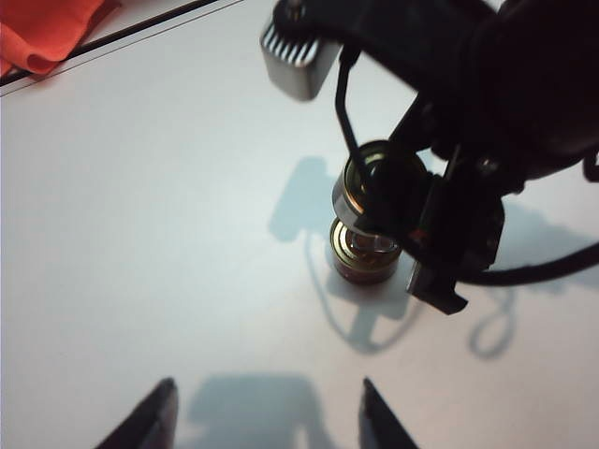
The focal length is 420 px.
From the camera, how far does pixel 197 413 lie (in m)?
0.304

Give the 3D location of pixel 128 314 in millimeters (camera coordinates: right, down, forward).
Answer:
(-143, 71, 342)

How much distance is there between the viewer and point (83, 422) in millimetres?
310

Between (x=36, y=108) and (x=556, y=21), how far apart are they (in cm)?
48.6

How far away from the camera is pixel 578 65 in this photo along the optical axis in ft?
0.431

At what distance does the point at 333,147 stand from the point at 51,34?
13.92 inches

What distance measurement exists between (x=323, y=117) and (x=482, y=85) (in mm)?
262

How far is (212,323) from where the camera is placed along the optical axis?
331 millimetres

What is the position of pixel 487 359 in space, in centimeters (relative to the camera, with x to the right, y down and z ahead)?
(12.6, 9.4, 29.9)

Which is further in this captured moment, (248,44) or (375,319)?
(248,44)

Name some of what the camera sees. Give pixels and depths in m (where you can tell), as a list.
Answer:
- resting can (360, 254): 0.301 m
- carried can (379, 187)

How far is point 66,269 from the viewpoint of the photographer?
1.196 ft

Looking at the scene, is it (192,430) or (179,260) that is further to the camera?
(179,260)

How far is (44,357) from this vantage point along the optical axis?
334 millimetres

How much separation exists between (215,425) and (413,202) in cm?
22.0

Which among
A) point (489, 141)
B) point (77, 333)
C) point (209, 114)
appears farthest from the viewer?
point (209, 114)

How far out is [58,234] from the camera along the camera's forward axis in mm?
381

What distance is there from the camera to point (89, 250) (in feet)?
1.216
